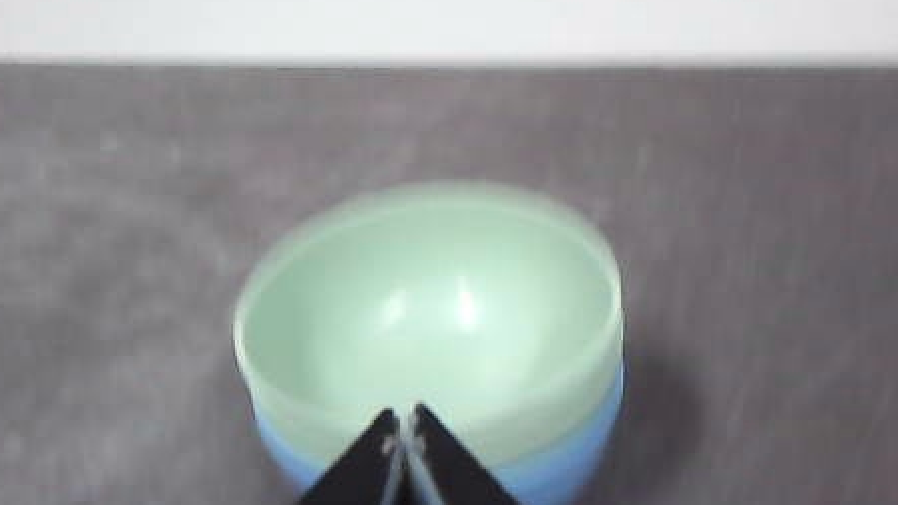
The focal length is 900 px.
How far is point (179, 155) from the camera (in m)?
0.686
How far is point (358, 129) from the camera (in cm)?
69.8
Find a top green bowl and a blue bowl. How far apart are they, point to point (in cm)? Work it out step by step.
Top green bowl: at (430, 308), depth ≈ 39.0 cm
Blue bowl: at (569, 459), depth ≈ 28.9 cm
Offset in the image plane ≈ 5.9 cm
Depth offset = 39.0 - 28.9 = 10.1 cm
Total distance = sqrt(offset in the image plane^2 + depth offset^2) = sqrt(5.9^2 + 10.1^2) = 11.7 cm
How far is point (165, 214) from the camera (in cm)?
60.4
